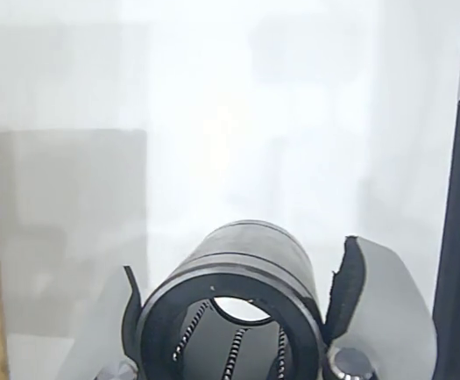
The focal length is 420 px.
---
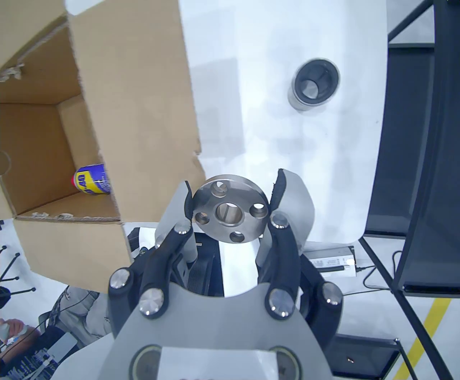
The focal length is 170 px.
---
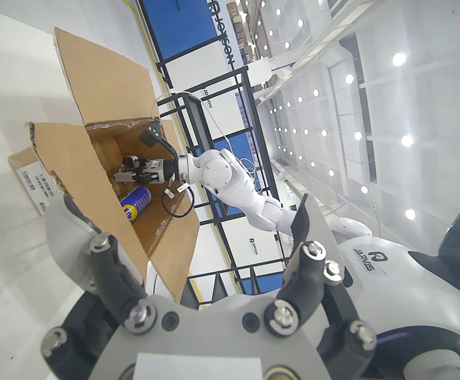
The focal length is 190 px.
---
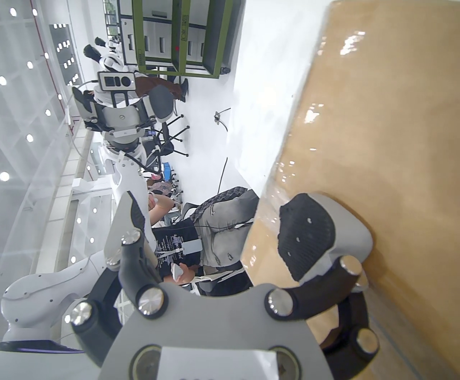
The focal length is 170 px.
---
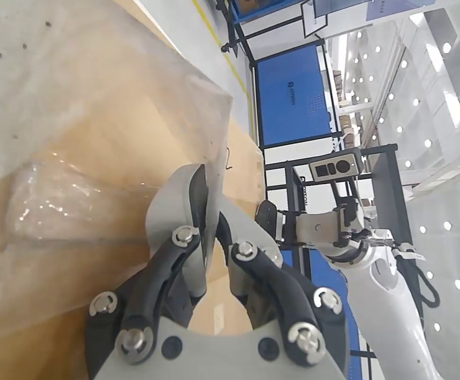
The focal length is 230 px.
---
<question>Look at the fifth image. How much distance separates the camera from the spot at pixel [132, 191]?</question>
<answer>Depth: 9.9 centimetres.</answer>
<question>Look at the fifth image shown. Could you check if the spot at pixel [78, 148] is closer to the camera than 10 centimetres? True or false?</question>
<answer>true</answer>
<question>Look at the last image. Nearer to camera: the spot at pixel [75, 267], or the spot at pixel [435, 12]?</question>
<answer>the spot at pixel [75, 267]</answer>
